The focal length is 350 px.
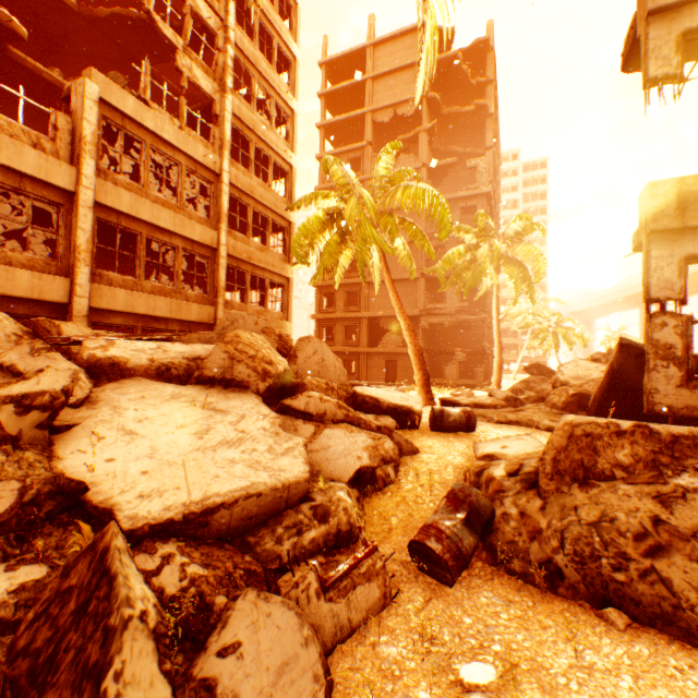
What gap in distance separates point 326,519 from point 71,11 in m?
21.3

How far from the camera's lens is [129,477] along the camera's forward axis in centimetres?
361

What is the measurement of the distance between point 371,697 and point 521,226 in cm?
2150

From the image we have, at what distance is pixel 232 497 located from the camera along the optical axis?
352 cm

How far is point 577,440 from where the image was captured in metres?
4.01

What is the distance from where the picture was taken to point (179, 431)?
4637 millimetres

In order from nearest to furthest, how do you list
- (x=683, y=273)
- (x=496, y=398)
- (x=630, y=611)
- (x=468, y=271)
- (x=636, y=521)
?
(x=630, y=611) → (x=636, y=521) → (x=683, y=273) → (x=496, y=398) → (x=468, y=271)

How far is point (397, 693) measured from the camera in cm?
231

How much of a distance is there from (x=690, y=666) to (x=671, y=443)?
2091 mm

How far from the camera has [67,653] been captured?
1.72 metres

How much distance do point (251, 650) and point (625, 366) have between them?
681cm

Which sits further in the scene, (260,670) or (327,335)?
(327,335)

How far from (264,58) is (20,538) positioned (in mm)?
20732

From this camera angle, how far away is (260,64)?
53.1 ft

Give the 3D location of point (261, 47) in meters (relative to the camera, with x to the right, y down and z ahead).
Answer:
(-4.68, -16.07, 18.59)

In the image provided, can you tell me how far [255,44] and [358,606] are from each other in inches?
842

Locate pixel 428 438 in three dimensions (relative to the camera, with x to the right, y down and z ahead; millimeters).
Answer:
(1524, 1734, 6727)

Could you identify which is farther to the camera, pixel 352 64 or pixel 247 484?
pixel 352 64

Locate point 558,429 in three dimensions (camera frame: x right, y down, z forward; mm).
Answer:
(2521, 963, 4191)

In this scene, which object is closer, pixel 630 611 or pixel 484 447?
pixel 630 611

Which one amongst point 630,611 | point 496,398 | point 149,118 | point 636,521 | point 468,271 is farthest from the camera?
point 468,271

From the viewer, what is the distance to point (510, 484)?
4.18 m

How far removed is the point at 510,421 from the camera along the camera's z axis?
829 centimetres
